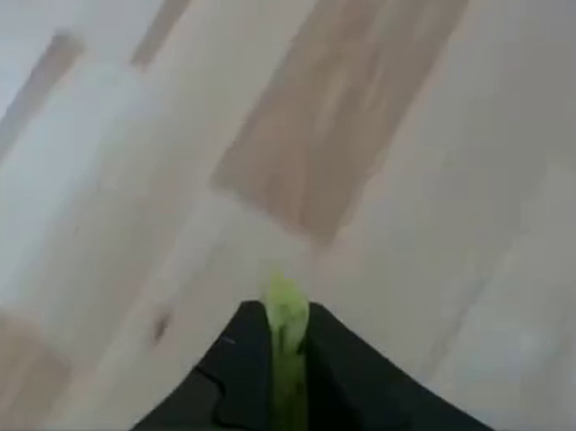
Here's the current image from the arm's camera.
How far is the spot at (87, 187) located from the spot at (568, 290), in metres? 0.154
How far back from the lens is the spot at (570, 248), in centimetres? 15.9
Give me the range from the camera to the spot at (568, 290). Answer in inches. 6.1
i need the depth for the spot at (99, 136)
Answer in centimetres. 18.8
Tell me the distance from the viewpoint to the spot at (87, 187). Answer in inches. 7.2
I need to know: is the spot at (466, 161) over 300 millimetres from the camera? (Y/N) N.
